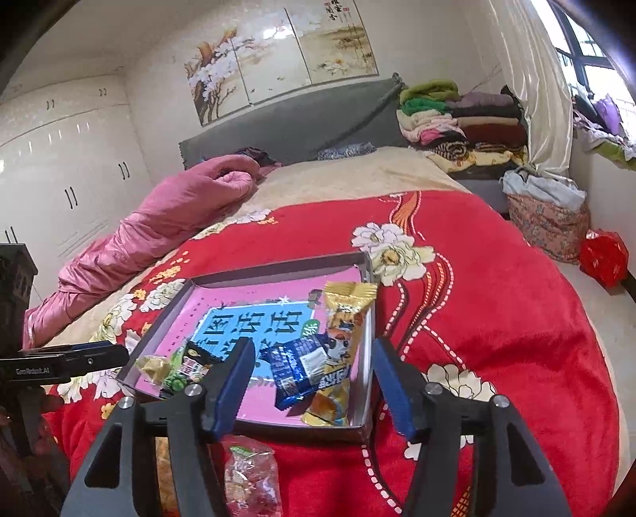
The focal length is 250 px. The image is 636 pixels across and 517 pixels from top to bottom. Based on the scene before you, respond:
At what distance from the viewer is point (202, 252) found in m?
0.547

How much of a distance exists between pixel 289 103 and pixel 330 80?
0.435 m

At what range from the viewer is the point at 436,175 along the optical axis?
0.701m

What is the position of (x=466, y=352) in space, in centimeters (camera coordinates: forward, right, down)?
(18.2, 13.5, 6.7)

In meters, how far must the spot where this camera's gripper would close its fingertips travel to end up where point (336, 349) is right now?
0.033

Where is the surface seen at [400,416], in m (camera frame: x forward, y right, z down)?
(0.071, 0.029, 0.048)

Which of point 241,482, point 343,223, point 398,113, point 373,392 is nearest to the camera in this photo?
point 241,482

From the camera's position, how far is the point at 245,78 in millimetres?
1680

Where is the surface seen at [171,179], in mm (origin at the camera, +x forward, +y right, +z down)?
(762, -553, -381)

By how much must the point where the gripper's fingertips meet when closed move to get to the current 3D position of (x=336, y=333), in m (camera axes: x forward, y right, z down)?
(0.031, 0.013, 0.000)

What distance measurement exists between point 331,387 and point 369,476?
2.96 inches

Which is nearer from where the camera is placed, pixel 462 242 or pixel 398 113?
pixel 462 242

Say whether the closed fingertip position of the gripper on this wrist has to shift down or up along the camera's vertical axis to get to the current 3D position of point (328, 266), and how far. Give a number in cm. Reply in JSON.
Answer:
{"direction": "up", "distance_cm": 5.3}

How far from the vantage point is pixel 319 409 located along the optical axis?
161mm

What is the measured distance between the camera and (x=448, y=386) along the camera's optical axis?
17.4cm

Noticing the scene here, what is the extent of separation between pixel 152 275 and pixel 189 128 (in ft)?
7.736

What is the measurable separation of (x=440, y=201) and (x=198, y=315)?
1.732 ft

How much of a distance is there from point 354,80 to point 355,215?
1955mm

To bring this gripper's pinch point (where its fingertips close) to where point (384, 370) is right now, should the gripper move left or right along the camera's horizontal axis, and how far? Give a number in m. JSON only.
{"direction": "right", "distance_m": 0.029}

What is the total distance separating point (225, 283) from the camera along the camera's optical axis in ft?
1.248

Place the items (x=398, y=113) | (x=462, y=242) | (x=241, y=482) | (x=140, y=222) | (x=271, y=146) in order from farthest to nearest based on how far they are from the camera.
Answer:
(x=271, y=146)
(x=398, y=113)
(x=140, y=222)
(x=462, y=242)
(x=241, y=482)

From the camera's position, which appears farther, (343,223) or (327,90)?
(327,90)

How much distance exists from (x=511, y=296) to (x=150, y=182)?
3309mm

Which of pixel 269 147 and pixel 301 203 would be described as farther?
pixel 269 147

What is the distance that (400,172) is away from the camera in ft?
2.672

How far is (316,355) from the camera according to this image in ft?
0.649

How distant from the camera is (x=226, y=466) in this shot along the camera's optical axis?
5.06 inches
